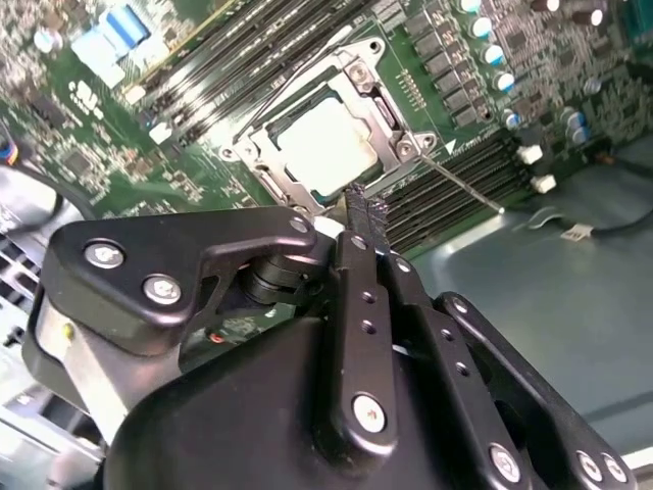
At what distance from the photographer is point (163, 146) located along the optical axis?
221 mm

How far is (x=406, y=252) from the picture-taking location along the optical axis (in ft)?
0.831

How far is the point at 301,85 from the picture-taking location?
0.201 metres

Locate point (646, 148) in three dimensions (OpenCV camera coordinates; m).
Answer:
(0.165, -0.049, 0.205)

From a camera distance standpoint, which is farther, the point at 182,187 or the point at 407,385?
the point at 182,187

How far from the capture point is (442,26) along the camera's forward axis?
0.188m

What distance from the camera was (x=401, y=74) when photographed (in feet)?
0.655

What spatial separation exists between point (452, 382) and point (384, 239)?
0.066 m

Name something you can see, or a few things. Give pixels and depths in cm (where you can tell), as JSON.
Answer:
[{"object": "thin wire lever", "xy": [458, 182]}, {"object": "cpu cover", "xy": [386, 115], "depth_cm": 20.6}]

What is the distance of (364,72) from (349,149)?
3.8cm

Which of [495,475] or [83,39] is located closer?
[495,475]

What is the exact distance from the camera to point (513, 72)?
0.653 ft

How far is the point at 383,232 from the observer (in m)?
0.143

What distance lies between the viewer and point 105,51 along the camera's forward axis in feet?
0.627

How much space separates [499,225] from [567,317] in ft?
0.266

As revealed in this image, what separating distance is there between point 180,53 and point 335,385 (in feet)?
0.616

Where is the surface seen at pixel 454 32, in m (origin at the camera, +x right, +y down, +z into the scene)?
(0.061, -0.099, 0.189)

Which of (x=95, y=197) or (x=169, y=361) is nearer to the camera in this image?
(x=169, y=361)
